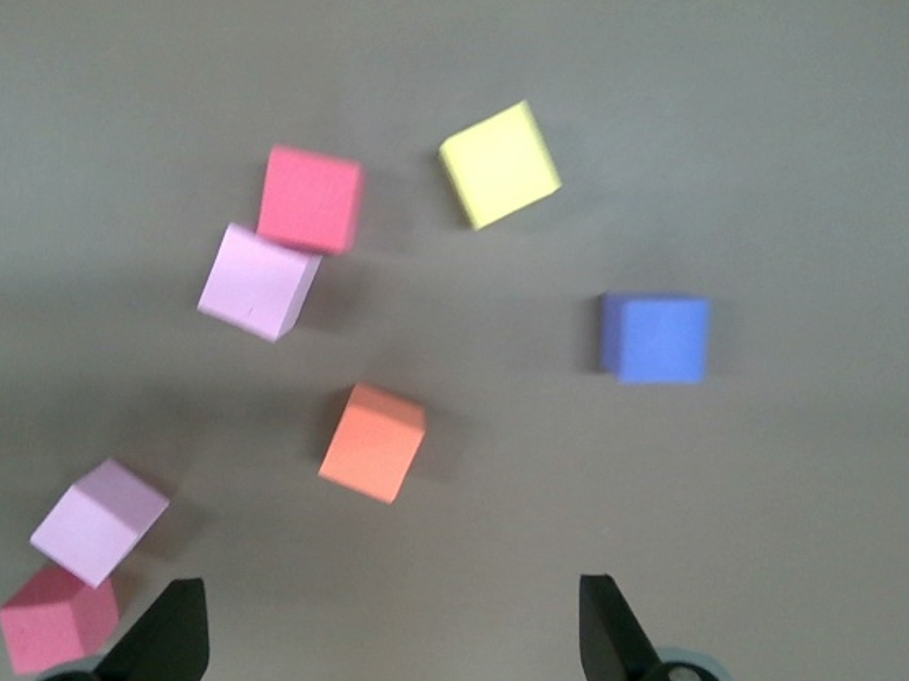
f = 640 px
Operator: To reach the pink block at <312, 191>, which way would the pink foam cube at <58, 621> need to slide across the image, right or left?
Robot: right
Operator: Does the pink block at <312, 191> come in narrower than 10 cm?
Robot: yes
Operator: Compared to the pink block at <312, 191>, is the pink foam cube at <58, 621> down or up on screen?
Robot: down
